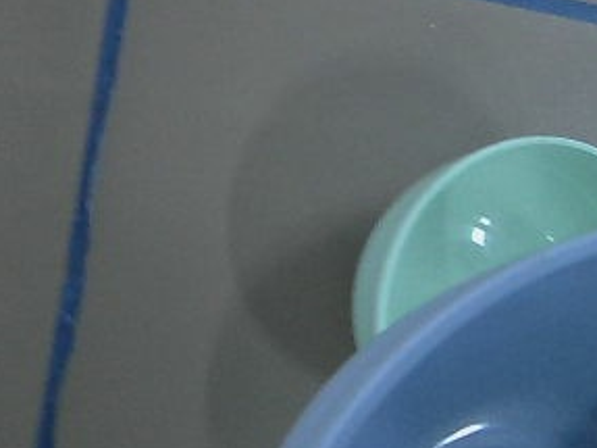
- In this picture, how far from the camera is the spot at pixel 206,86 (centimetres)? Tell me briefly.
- Close to 43.8 cm.
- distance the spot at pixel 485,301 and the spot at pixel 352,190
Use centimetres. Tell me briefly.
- Just about 28.0 cm.
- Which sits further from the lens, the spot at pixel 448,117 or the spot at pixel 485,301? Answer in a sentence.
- The spot at pixel 448,117 is deeper.
